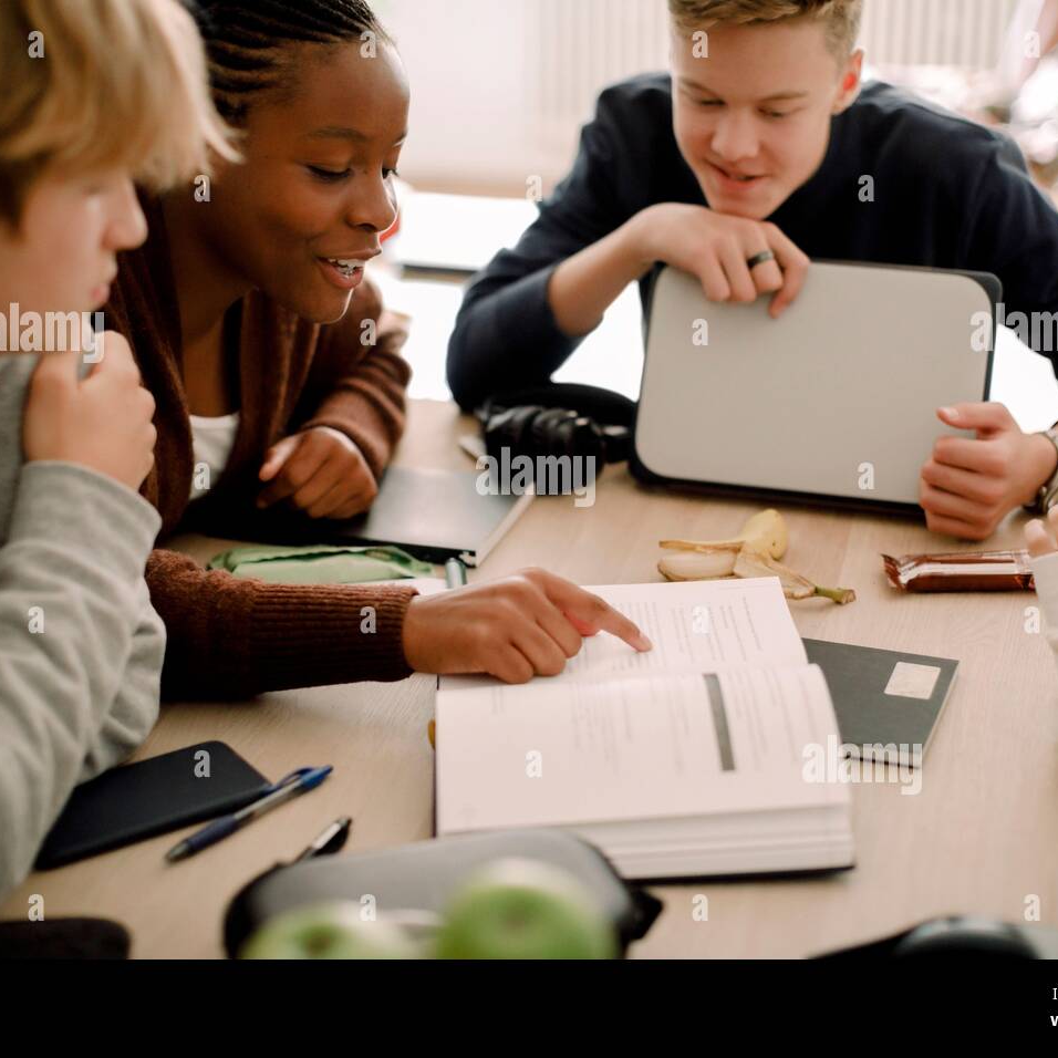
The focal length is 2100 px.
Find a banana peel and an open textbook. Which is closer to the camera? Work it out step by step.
Banana peel: at (746, 559), depth ~ 151.1 cm
Open textbook: at (659, 742), depth ~ 123.9 cm
Comparison: 123.9 < 151.1
Closer to the camera: open textbook
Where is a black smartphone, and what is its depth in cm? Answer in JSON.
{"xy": [148, 802], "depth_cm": 124.8}
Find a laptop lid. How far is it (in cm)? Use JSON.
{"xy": [810, 383], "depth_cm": 162.1}
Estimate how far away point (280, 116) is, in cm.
147.7
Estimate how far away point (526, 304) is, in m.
1.85
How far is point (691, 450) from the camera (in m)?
1.66
